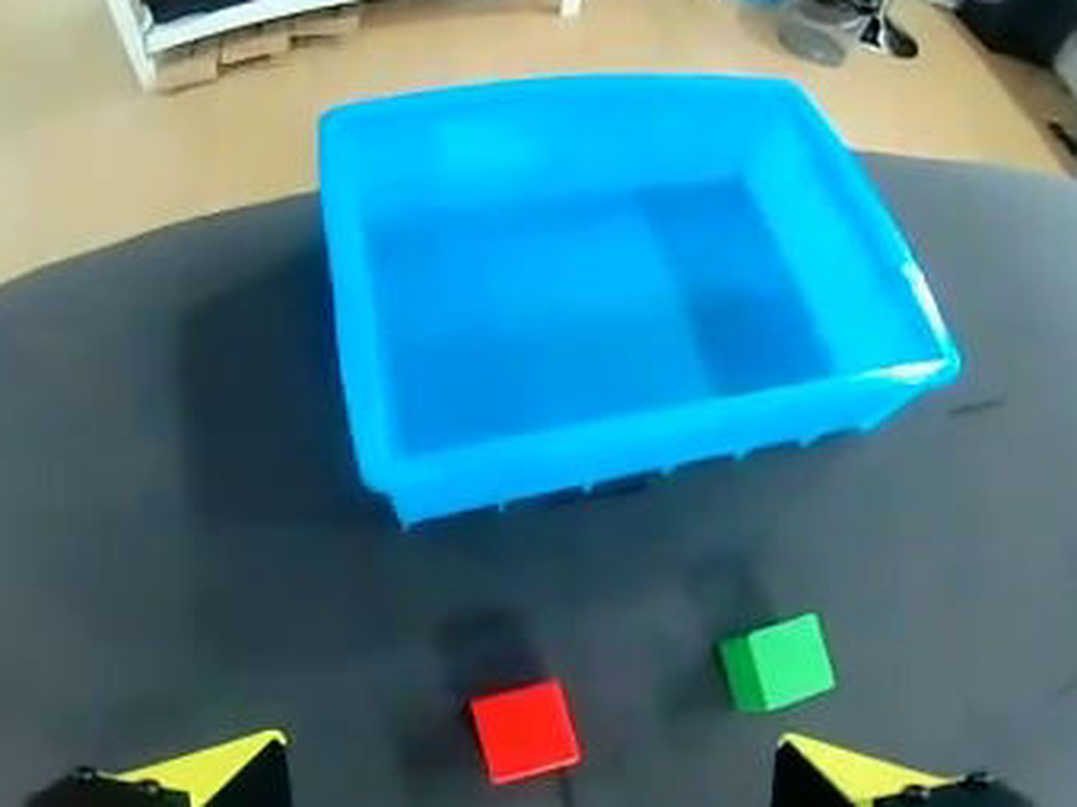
Excluding the object nearer the left edge of the view, which one remains, the red cube near 522,725 or the green cube near 776,662?
Answer:
the green cube
If this photo were printed on thin paper and viewed through the back against a light, would the red cube near 522,725 appear to the left or right of the green cube near 776,662?
Answer:
right
